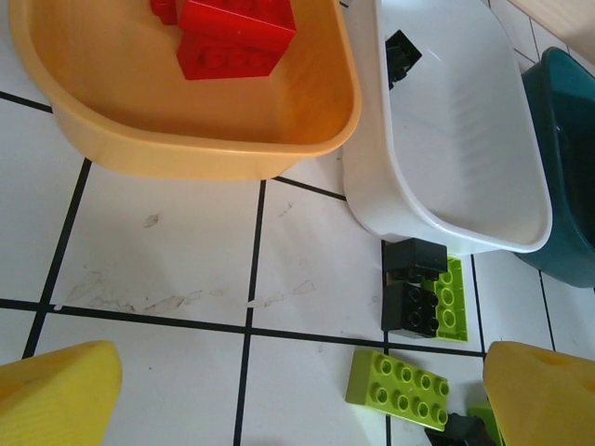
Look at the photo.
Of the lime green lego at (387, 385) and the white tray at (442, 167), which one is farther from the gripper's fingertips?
the white tray

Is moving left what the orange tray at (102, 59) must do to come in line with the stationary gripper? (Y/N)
N

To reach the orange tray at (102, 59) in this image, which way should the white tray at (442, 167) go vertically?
up

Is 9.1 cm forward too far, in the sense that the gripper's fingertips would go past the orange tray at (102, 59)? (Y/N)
N

